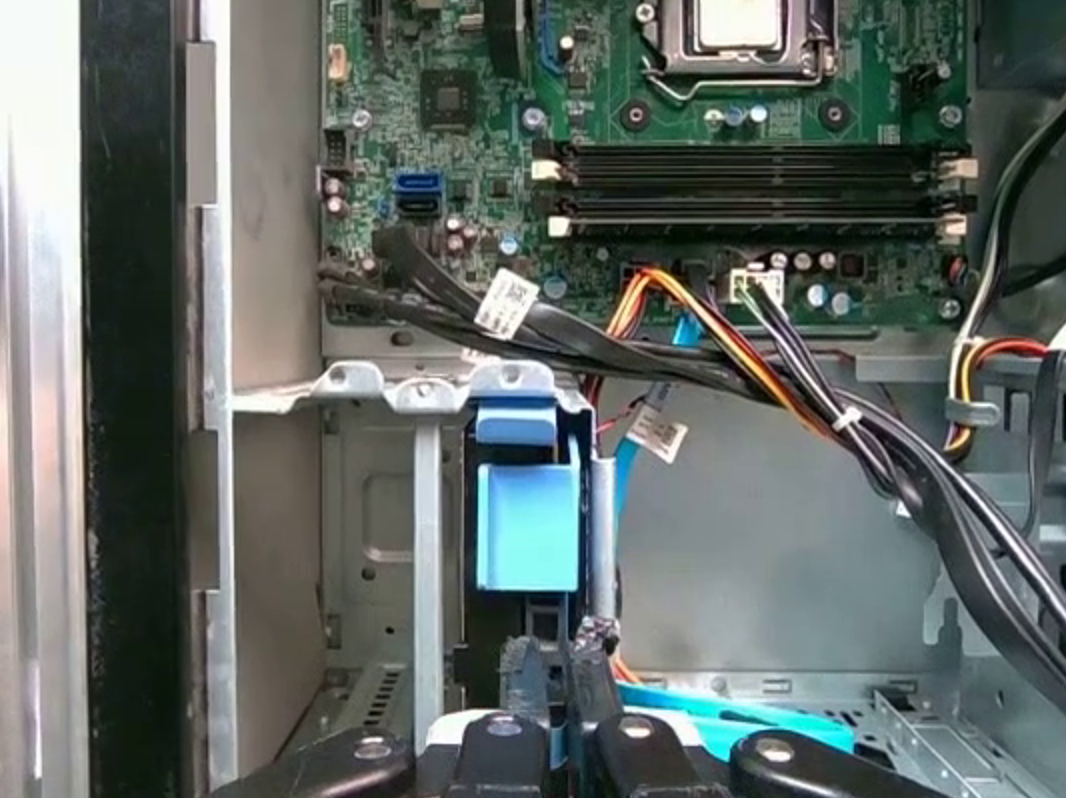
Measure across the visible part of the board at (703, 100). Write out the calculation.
Actual size ≈ 24.4 cm
Opposite edges: (325, 98), (967, 102)
Apparent size = sqrt((967 - 325)^2 + (102 - 98)^2) = 642 px
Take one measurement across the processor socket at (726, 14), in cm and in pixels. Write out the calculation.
Actual size ≈ 7.4 cm
Opposite edges: (637, 14), (835, 14)
Apparent size = 835 - 637 = 198 px
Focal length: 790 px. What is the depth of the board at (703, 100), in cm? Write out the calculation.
Depth = focal length * actual size / apparent size = 790 * 24.4 / 642 = 30.0 cm
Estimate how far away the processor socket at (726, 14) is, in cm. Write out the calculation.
Depth = focal length * actual size / apparent size = 790 * 7.4 / 198 = 29.5 cm
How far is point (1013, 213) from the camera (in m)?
0.292
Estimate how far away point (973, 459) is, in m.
0.284
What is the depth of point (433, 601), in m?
0.168
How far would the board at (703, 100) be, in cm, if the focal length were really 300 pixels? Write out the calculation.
Depth = focal length * actual size / apparent size = 300 * 24.4 / 642 = 11.4 cm
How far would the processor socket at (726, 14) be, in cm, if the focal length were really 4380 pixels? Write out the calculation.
Depth = focal length * actual size / apparent size = 4380 * 7.4 / 198 = 163.7 cm
